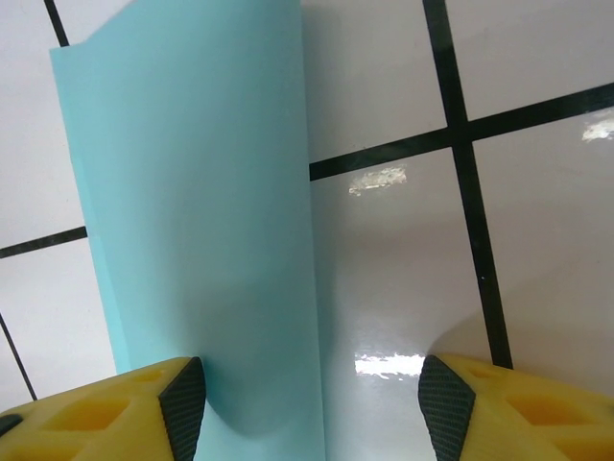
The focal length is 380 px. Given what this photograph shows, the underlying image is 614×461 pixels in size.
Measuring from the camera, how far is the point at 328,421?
10.8cm

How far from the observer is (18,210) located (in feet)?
0.462

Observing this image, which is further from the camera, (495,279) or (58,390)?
(58,390)

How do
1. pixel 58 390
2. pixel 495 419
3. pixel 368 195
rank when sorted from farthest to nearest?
pixel 58 390, pixel 368 195, pixel 495 419

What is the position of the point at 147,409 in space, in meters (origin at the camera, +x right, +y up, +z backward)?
(-0.028, -0.030, -0.065)

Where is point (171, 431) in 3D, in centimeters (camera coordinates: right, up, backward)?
(-2.7, -3.9, -7.4)

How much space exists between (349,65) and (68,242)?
0.115 meters

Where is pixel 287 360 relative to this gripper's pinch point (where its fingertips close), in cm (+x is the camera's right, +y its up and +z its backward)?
(-0.7, 0.3, -0.1)

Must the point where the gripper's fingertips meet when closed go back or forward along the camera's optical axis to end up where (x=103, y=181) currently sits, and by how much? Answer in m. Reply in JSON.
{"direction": "forward", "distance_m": 0.017}

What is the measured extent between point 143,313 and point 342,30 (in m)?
0.091

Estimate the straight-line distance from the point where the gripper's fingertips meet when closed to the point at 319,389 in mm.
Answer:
11

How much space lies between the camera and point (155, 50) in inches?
3.45

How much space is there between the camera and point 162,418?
7.0 centimetres

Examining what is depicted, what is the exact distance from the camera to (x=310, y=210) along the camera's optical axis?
8.6cm

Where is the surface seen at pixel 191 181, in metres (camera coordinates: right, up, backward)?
(-0.027, 0.012, -0.088)

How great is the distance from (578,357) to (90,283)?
0.479 feet

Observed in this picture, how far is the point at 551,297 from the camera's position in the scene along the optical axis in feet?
0.249

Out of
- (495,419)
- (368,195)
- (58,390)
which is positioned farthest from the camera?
(58,390)

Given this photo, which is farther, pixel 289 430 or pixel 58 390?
pixel 58 390

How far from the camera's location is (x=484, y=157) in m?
0.074

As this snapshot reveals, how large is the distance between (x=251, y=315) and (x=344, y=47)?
0.064 m

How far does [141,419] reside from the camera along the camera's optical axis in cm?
6.3

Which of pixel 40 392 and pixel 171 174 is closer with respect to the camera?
pixel 171 174

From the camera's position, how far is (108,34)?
0.100 m

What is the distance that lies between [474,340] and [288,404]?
4.9cm

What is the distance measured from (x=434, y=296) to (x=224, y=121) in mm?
60

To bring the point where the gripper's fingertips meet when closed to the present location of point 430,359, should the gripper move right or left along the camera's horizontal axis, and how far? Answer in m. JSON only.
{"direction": "right", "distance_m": 0.027}
